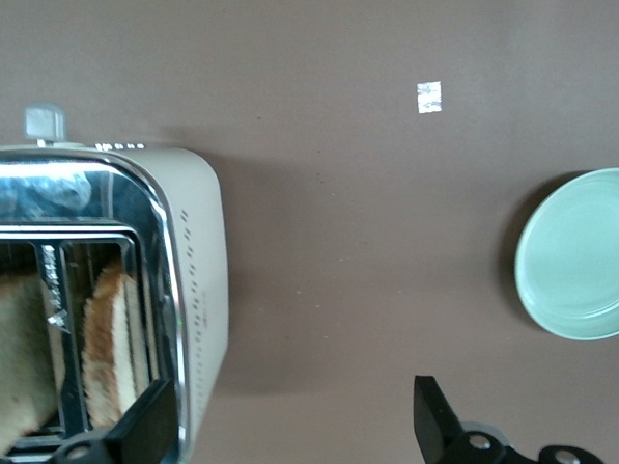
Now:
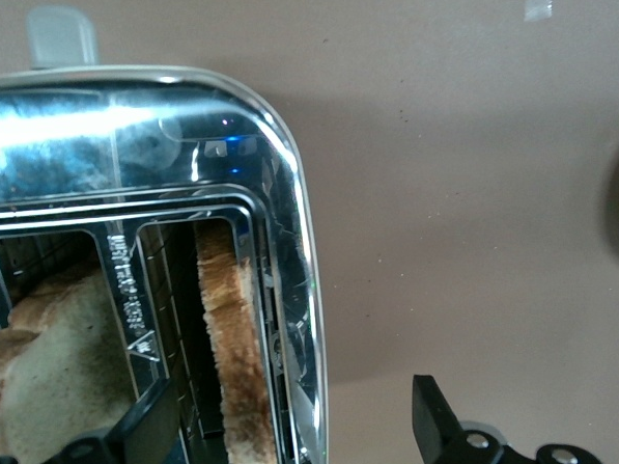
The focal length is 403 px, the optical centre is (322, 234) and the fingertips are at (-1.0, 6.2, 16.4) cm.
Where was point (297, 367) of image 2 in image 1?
[155, 343]
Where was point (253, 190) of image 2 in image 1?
[134, 227]
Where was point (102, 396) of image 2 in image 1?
[31, 354]
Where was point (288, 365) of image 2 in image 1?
[151, 341]
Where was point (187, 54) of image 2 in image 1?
[155, 122]
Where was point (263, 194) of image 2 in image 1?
[140, 231]
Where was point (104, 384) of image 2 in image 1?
[35, 347]
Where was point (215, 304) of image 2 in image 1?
[99, 296]
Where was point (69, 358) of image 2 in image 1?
[10, 323]
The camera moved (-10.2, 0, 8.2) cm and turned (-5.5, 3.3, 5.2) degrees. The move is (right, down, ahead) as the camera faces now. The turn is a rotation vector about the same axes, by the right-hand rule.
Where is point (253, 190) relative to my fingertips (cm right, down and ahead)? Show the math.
Match in image 1: (134, 227)
Lens distortion: small
With the camera's turn undone = (134, 227) rotated by (5.5, -3.3, -5.2) degrees = (102, 206)
Disparity in x = 102 - 253 = -151 px
Pixels from centre = 102 - 322 = -220 px
Depth = (focal length * move right - pixels from centre * move ahead) / disparity = (403 * (-10.2) - (-220) * 8.2) / (-151) = (-4110.6 - (-1804)) / (-151) = -2306.6 / (-151) = 15.3 cm
Right of the camera = (x - centre x) * depth / focal length = (253 - 322) * 15.3 / 403 = -2.6 cm
Down from the camera = (y - centre y) * depth / focal length = (190 - 234) * 15.3 / 403 = -1.7 cm
Offset = (right, down, depth) - fingertips = (-2.6, -1.7, 15.3) - (-1.0, 6.2, 16.4) = (-1.6, -7.9, -1.1) cm
Would closing now pinch that exact spot? no
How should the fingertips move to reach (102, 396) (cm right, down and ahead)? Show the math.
Match in image 1: (31, 354)
Lens distortion: small
With the camera's turn undone = (31, 354) rotated by (5.5, -3.3, -5.2) degrees = (14, 344)
Disparity in x = 14 - 102 = -88 px
Pixels from centre = 14 - 322 = -308 px
Depth = (focal length * move right - pixels from centre * move ahead) / disparity = (403 * (-10.2) - (-308) * 8.2) / (-88) = (-4110.6 - (-2525.6)) / (-88) = -1585 / (-88) = 18.0 cm
Right of the camera: about -10.0 cm
Down from the camera: about 7.3 cm
Offset = (right, down, depth) - fingertips = (-10.0, 7.3, 18.0) - (-1.0, 6.2, 16.4) = (-9.0, 1.1, 1.6) cm
Would closing now pinch that exact spot? no
